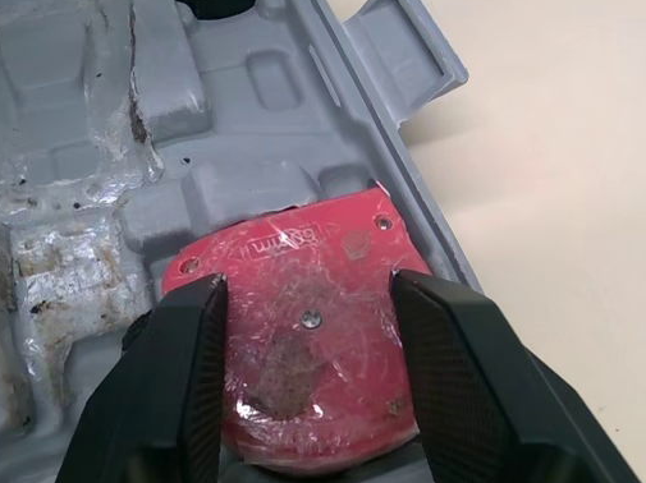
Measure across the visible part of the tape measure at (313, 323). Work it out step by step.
Physical size ≈ 5.2 cm
Opposite edges: (268, 215), (370, 457)
Size in the image = √((370 - 268)² + (457 - 215)²) = 263 px
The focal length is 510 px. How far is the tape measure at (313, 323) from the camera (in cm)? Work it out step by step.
Depth = focal length × physical size / size in the image = 510 × 5.2 / 263 = 10.1 cm
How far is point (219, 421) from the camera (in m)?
0.088
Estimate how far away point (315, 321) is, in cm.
9.9
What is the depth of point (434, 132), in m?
0.163
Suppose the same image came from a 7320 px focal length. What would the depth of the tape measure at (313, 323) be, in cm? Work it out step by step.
Depth = focal length × physical size / size in the image = 7320 × 5.2 / 263 = 144.7 cm
